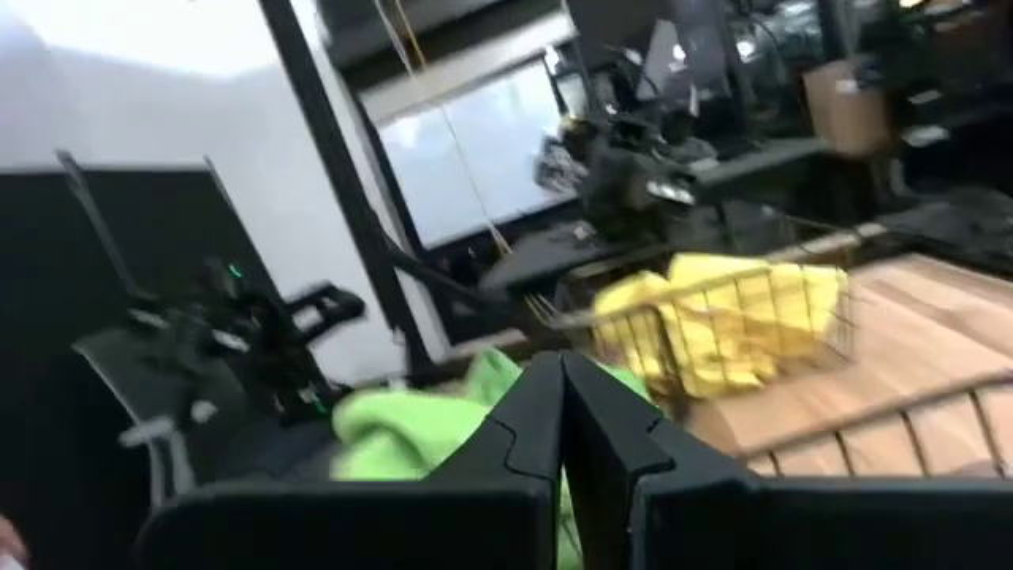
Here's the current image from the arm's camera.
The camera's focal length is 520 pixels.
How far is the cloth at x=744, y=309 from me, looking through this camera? 50.4 cm
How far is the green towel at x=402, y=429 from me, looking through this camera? 35.7 cm
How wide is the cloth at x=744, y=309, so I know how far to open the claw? 14.2 cm
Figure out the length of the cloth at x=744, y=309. 21.8 cm
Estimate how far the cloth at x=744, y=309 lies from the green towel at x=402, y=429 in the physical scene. 34.7 cm
